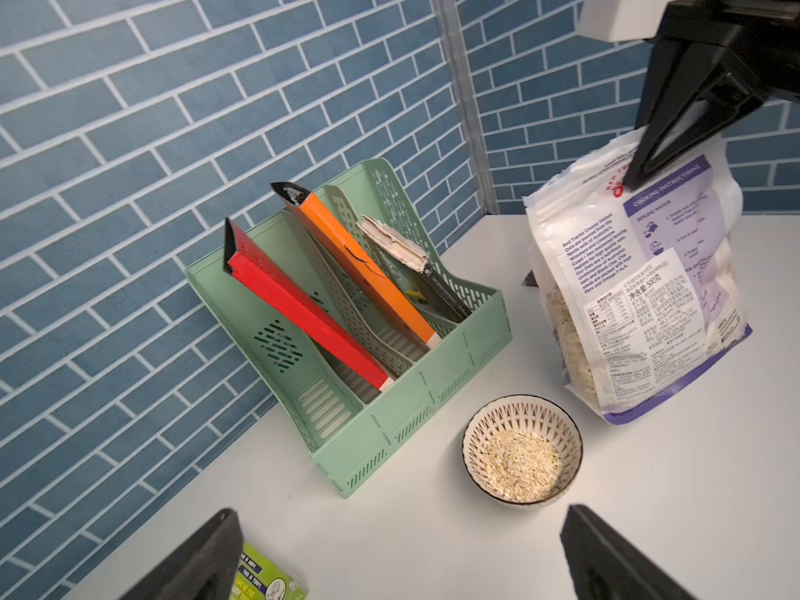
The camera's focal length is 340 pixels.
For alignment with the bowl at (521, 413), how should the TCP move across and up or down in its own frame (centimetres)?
12.9 cm to the right and 16.1 cm down.
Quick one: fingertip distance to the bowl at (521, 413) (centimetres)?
Approximately 30.2 cm.
